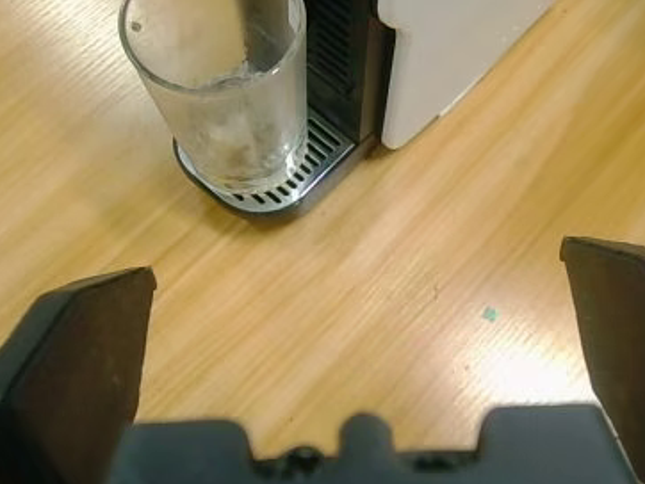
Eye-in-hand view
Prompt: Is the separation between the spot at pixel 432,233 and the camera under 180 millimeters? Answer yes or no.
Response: no

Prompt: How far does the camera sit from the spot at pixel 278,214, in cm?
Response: 28.7 centimeters

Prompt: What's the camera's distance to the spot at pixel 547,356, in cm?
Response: 27.4 centimeters

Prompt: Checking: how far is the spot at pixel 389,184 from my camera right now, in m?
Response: 0.318 meters

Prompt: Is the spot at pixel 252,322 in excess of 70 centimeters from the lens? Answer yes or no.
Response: no

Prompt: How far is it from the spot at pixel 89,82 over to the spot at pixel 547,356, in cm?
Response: 31.5 centimeters

